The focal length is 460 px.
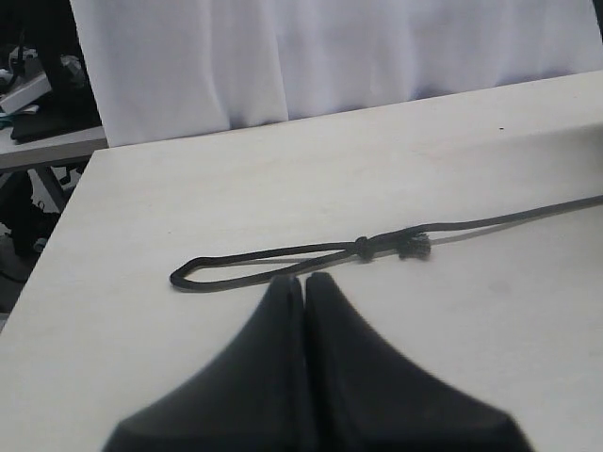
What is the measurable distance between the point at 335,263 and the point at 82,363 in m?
0.212

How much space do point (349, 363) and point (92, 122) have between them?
77.5 centimetres

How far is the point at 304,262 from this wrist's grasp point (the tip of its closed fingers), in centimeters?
29.0

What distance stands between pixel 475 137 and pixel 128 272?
1.387 feet

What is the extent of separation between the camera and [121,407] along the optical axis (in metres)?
0.311

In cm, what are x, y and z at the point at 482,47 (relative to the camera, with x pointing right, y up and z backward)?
(26.0, 22.4, -66.4)

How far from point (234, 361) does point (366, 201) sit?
41.3 cm

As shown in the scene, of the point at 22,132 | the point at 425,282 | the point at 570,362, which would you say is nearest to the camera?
the point at 570,362

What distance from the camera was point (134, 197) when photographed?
54.0 cm

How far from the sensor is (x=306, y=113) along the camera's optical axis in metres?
0.681

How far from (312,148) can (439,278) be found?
275 millimetres

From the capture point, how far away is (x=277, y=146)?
2.006ft

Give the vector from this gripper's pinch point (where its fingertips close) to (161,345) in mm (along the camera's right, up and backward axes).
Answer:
(-106, -74, -232)

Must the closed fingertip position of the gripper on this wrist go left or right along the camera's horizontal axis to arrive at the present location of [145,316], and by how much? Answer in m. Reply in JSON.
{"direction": "left", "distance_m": 0.127}

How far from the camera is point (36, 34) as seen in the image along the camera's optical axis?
0.707 metres

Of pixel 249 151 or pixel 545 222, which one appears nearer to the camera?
pixel 545 222

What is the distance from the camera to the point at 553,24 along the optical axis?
660mm

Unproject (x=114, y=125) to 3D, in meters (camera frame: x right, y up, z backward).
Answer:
(-0.255, 0.109, -0.642)

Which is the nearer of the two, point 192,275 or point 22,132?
point 192,275

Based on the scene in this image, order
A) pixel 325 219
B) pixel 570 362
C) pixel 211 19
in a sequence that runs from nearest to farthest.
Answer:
pixel 570 362, pixel 325 219, pixel 211 19

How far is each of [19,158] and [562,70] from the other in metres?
0.833

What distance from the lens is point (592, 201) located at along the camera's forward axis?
43.7cm

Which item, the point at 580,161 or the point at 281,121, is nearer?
the point at 580,161

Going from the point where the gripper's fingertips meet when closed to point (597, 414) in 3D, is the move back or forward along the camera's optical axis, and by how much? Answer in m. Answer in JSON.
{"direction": "forward", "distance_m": 0.151}

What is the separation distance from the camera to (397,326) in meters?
0.341

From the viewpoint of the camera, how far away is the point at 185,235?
1.529ft

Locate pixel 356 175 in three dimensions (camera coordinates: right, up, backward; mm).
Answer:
(65, 34, -526)
